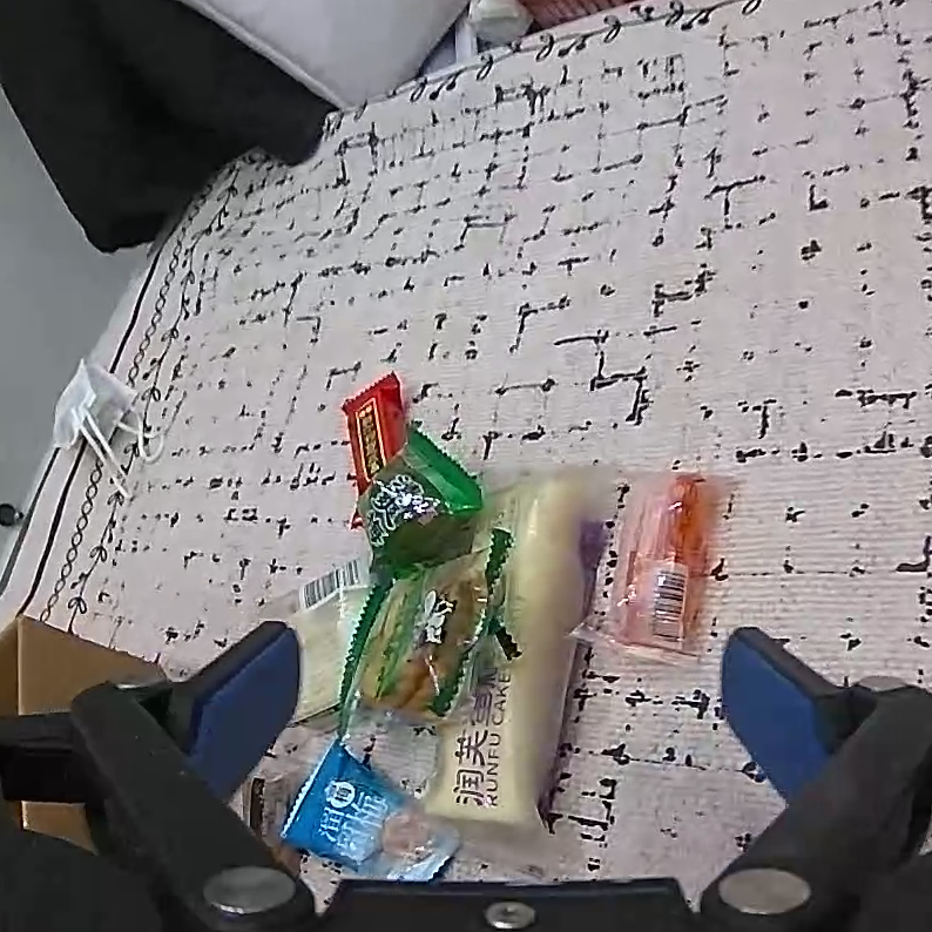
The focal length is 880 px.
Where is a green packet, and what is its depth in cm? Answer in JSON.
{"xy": [423, 504], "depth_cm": 28.9}
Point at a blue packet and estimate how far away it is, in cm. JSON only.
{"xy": [351, 816], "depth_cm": 26.9}
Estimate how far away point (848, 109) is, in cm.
31.6
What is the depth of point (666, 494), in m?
0.256
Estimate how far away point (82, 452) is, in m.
0.526
